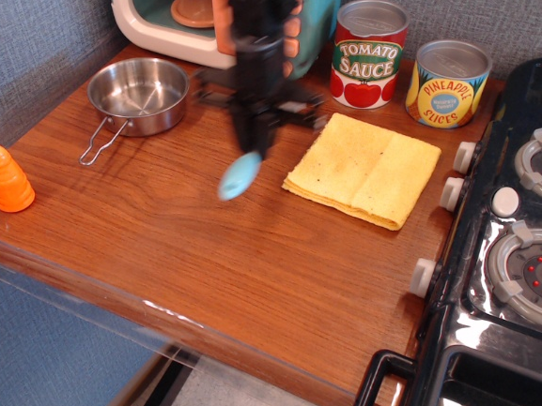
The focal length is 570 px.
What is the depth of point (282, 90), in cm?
41.8
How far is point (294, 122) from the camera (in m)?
0.430
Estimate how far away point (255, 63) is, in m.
0.397
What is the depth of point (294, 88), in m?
0.419
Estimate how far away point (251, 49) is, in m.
0.379
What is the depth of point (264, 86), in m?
0.409
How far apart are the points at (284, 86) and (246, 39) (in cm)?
5.3
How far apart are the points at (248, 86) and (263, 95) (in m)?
0.013
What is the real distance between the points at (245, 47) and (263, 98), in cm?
4.8
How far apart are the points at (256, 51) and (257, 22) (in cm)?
1.8
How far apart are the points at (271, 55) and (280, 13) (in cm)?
2.8
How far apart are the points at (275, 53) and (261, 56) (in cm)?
1.1
